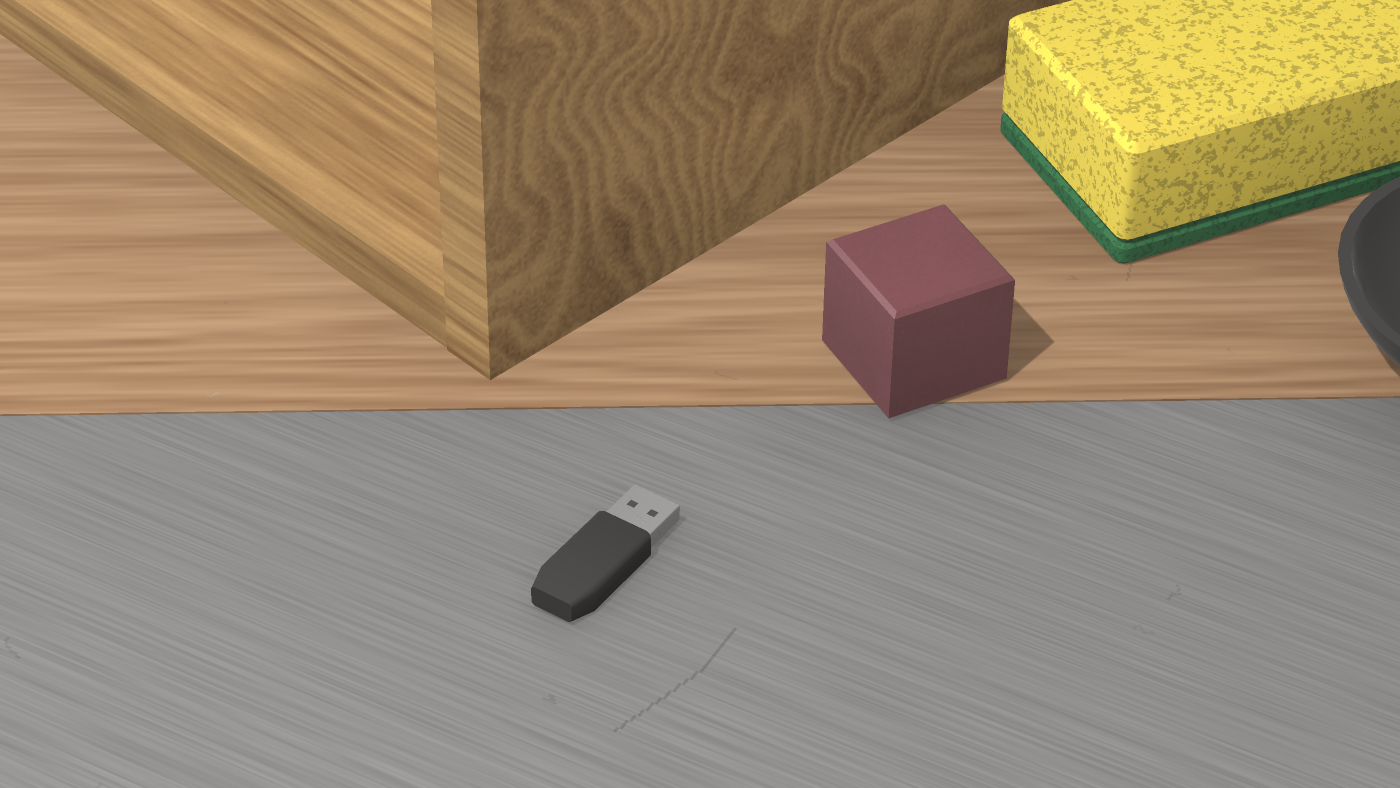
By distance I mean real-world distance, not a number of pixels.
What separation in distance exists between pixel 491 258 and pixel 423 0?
13.2 centimetres

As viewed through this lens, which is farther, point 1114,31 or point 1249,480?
point 1114,31

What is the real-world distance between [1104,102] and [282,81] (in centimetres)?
20.0

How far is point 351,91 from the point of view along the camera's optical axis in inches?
34.33

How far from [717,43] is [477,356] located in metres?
0.089

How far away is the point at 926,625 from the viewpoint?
755 millimetres

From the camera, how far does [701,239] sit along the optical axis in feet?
2.775

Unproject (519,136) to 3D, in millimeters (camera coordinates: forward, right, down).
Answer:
(778, -39, -56)

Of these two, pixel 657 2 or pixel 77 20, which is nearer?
pixel 657 2

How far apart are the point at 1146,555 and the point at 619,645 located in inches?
4.58

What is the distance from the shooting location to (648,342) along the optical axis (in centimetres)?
82.4

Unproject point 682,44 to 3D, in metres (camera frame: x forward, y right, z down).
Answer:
(0.804, -0.004, -0.078)

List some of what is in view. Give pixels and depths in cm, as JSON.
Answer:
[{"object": "USB stick", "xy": [603, 554], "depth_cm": 76.0}]

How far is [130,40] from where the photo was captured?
887 millimetres

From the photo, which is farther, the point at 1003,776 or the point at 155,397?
the point at 155,397

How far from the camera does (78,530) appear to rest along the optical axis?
77.4 centimetres

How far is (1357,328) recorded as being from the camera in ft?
2.725

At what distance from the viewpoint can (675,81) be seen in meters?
0.809
